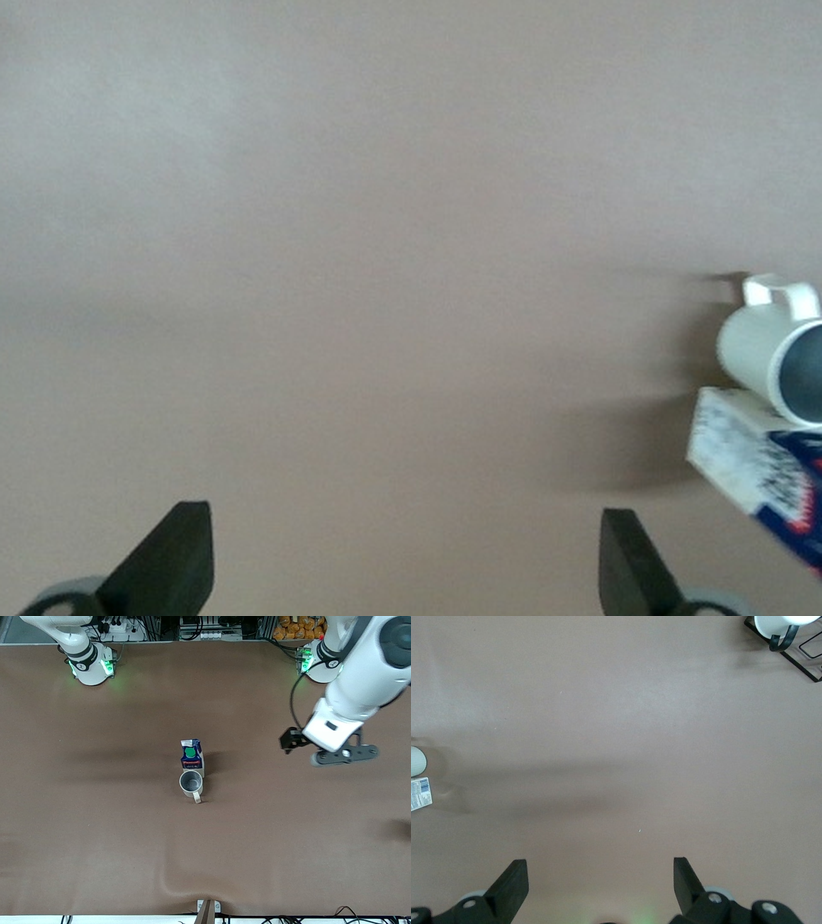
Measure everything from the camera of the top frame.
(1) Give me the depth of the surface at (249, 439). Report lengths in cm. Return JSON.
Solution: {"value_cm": 58.8}
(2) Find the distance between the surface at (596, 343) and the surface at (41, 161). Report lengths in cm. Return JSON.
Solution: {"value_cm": 48.6}
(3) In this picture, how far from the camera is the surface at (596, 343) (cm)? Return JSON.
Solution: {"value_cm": 56.7}
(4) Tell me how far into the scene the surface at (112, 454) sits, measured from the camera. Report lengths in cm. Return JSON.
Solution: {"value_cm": 59.2}
